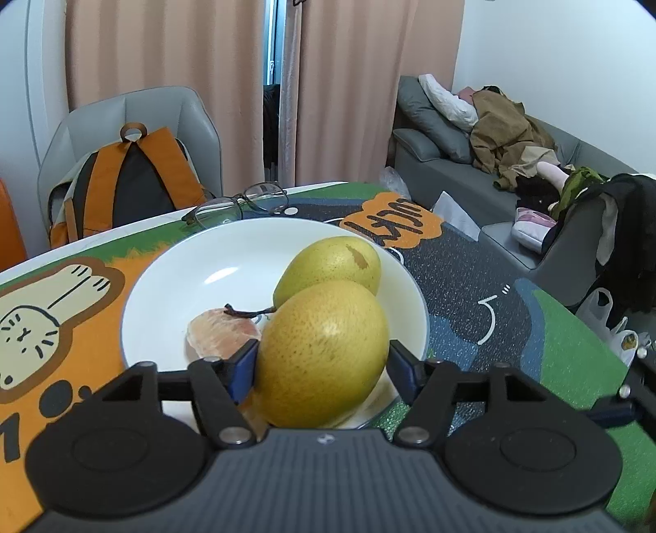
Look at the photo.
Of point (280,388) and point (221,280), point (221,280) is lower.
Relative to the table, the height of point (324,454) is 11 cm.
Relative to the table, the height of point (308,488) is 11 cm.
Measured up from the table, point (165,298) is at 3 cm.
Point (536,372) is 0 cm above the table.
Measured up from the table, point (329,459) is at 11 cm.
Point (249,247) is 3 cm above the table.
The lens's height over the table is 17 cm.
